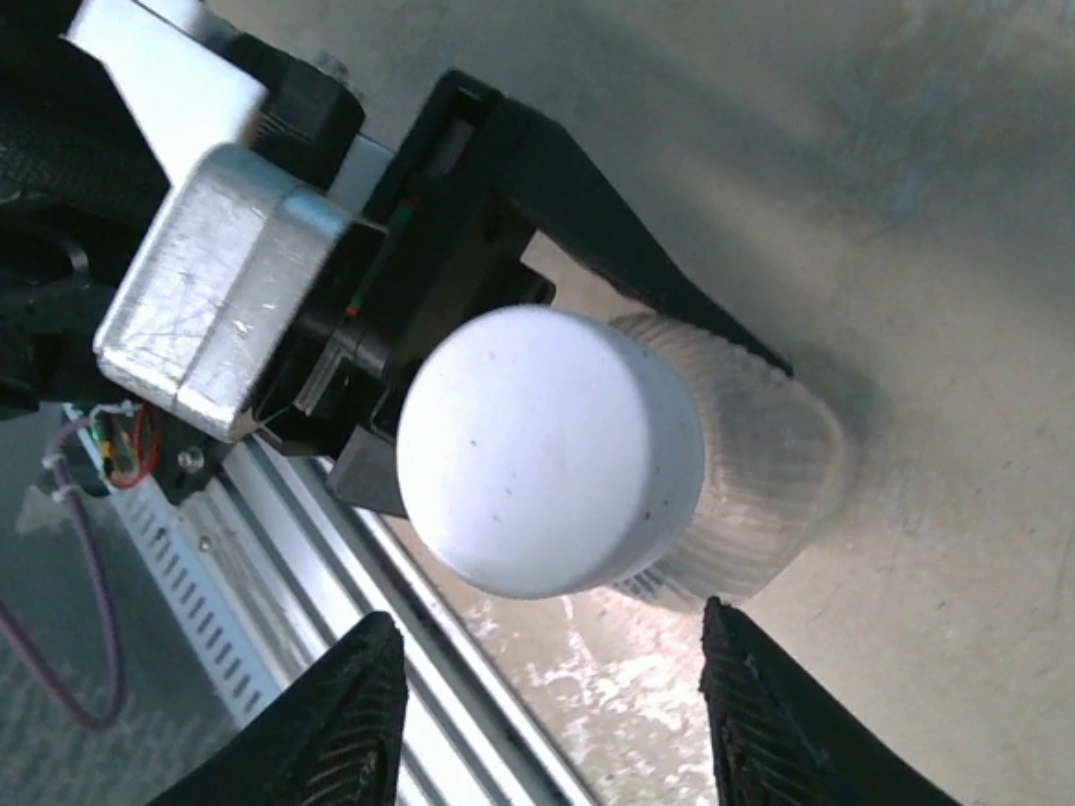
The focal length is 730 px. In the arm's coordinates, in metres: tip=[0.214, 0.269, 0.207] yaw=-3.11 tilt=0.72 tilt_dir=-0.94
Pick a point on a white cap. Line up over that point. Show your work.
White cap: pixel (551, 458)
Where the gripper would land: (703, 572)
Gap right in the picture: about 0.001 m
Gap up in the picture: about 0.025 m
Picture right, in the arm's axes = (cos(yaw), sin(yaw)) = (cos(-3.11), sin(-3.11)) = (-1.000, -0.032)
Picture up, in the arm's axes = (-sin(yaw), cos(yaw)) = (0.032, -1.000)
Move = gap right * picture right + gap up * picture up = 0.001 * (-1.000, -0.032) + 0.025 * (0.032, -1.000) = (0.000, -0.025) m
Goal = tip + move = (0.214, 0.269) + (0.000, -0.025) = (0.214, 0.244) m
Distance to move = sqrt(0.000^2 + (-0.025)^2) = 0.025 m
Already lined up (within 0.02 m)? 0.025 >= 0.02, so no
